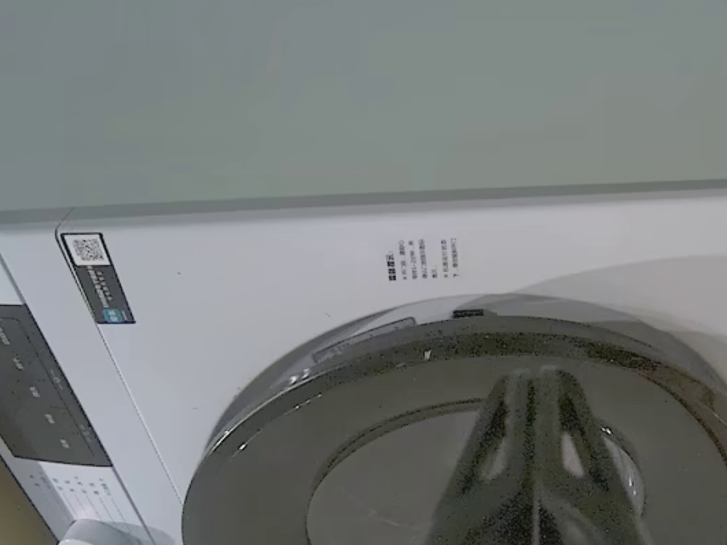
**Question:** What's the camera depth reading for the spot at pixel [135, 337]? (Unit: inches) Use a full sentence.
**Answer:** The distance from the camera to the spot at pixel [135, 337] is 18.8 inches.

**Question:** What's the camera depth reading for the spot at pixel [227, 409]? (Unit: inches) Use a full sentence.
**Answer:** The distance from the camera to the spot at pixel [227, 409] is 19.9 inches.

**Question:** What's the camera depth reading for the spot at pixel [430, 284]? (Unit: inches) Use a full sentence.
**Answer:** The distance from the camera to the spot at pixel [430, 284] is 17.3 inches.

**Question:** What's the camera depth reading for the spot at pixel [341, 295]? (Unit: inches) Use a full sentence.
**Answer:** The distance from the camera to the spot at pixel [341, 295] is 17.7 inches.

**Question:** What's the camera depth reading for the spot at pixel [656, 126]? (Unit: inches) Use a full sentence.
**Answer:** The distance from the camera to the spot at pixel [656, 126] is 14.6 inches.

